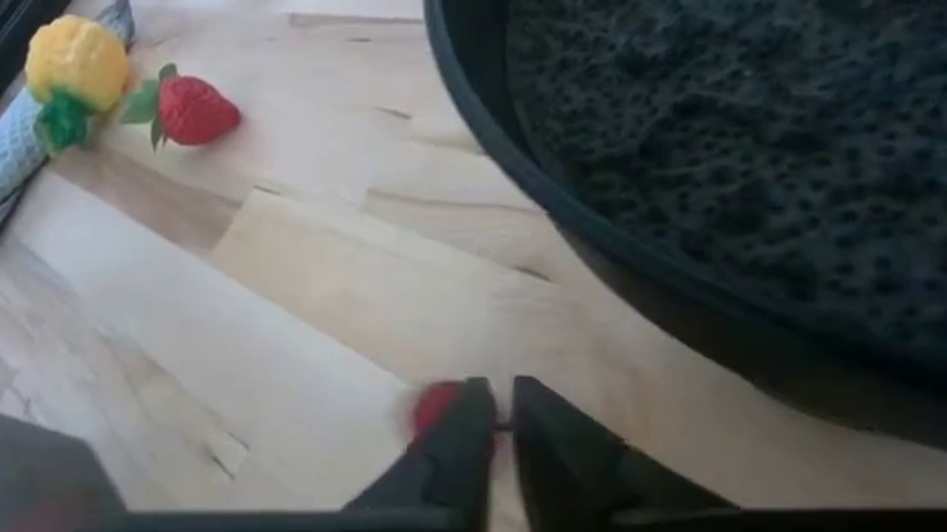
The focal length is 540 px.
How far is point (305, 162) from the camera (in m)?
0.22
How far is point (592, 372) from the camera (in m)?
0.14
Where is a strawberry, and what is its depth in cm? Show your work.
Position in the image: (174, 102)
Opposite edges: (141, 84), (212, 140)
Apparent size = sqrt((212 - 141)**2 + (140 - 84)**2) = 90 px
Actual size ~ 4.1 cm
Depth = focal length * actual size / apparent size = 540 * 4.1 / 90 = 24.6 cm
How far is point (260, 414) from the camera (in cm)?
17.9
